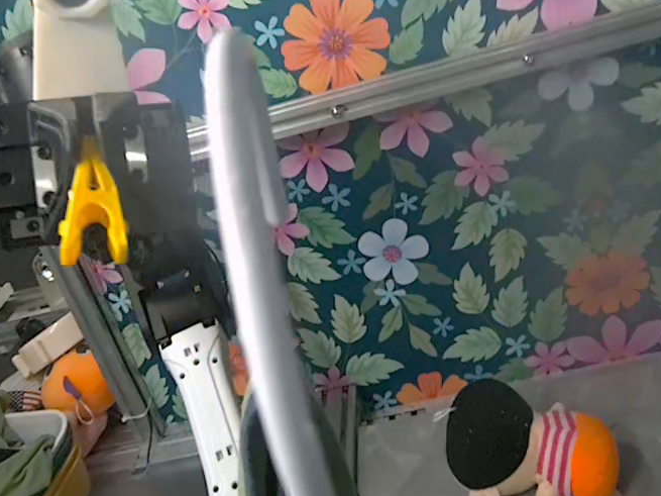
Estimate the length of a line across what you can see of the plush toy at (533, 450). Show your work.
Actual span ≈ 16.9 cm
Edges: (446, 443), (618, 457)
Span in the image = √((618 − 446)² + (457 − 443)²) = 173 px
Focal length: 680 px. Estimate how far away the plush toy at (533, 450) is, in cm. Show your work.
Distance from the camera = focal length × actual span / span in the image = 680 × 16.9 / 173 = 66.4 cm
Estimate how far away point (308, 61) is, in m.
0.764
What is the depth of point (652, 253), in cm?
85.2
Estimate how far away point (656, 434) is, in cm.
75.5
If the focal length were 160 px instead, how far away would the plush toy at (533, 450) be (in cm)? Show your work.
Distance from the camera = focal length × actual span / span in the image = 160 × 16.9 / 173 = 15.6 cm
